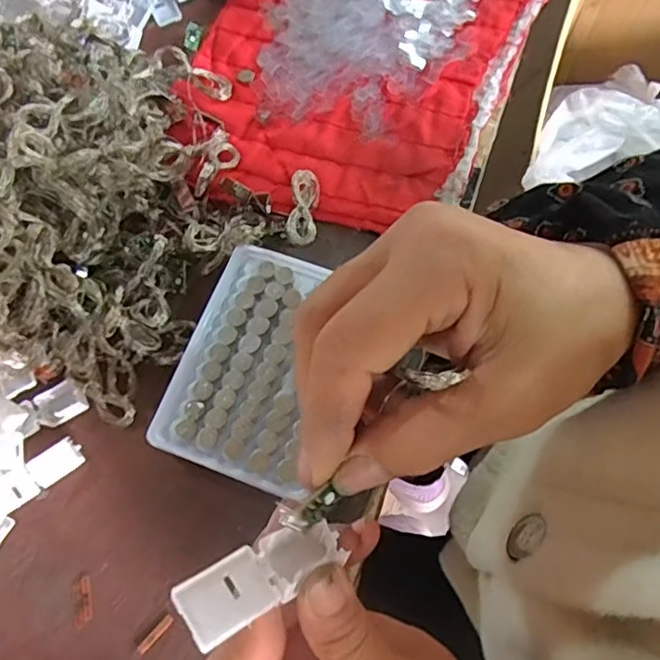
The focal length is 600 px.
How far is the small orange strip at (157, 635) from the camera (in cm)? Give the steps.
Edge pixels: (172, 615), (137, 654)
True size ≈ 2.8 cm
Size in pixels = √((172 - 137)² + (654 - 615)²) = 52 px
Depth = focal length × true size / size in pixels = 600 × 2.8 / 52 = 32.3 cm
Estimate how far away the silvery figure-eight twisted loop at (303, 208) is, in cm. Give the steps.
Edge pixels: (305, 170), (300, 246)
True size ≈ 5.0 cm
Size in pixels = √((305 - 300)² + (246 - 170)²) = 76 px
Depth = focal length × true size / size in pixels = 600 × 5.0 / 76 = 39.5 cm
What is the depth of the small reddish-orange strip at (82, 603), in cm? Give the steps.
Edge pixels: (82, 574), (84, 624)
True size ≈ 2.7 cm
Size in pixels = √((84 - 82)² + (624 - 574)²) = 50 px
Depth = focal length × true size / size in pixels = 600 × 2.7 / 50 = 32.4 cm
